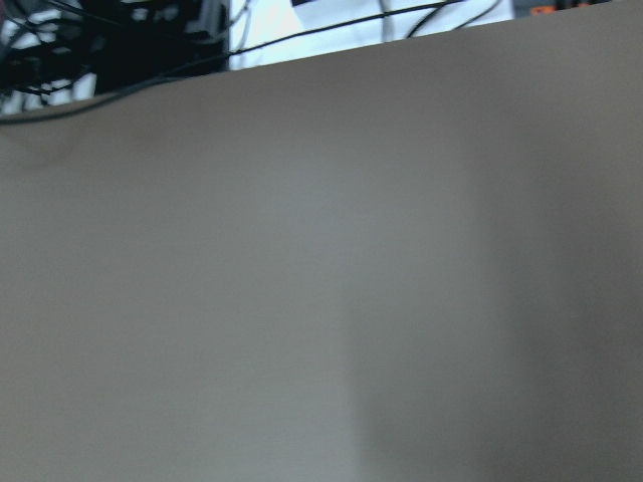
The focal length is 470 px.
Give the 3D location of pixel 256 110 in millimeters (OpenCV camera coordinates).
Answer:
(-50, -103, 361)

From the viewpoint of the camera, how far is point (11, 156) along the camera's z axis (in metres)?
0.350

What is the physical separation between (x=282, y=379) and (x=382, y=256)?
10.1 cm

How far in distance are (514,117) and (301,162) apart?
0.167 m

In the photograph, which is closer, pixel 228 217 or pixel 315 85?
pixel 228 217

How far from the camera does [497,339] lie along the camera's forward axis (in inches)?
11.17

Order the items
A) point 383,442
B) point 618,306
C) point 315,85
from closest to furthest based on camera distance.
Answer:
point 383,442, point 618,306, point 315,85

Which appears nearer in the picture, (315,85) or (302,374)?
(302,374)

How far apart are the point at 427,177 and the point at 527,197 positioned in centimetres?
7.1

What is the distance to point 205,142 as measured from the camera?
1.144 feet

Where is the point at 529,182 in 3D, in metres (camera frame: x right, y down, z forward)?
(0.148, -0.044, 0.333)

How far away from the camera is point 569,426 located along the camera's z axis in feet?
0.860

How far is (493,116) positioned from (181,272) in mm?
257

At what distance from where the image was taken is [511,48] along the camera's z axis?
388mm

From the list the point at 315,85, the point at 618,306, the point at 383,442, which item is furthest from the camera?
the point at 315,85

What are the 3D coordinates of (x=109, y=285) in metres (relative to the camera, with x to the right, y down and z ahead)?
(-0.136, 0.027, 0.299)

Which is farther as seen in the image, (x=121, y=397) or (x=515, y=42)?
(x=515, y=42)

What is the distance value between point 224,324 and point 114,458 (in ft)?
0.303

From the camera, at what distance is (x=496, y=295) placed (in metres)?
0.296

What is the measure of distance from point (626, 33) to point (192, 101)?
36.7 centimetres

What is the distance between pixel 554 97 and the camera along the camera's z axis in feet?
1.199

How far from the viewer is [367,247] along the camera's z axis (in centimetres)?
31.1

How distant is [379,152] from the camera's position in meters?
0.345
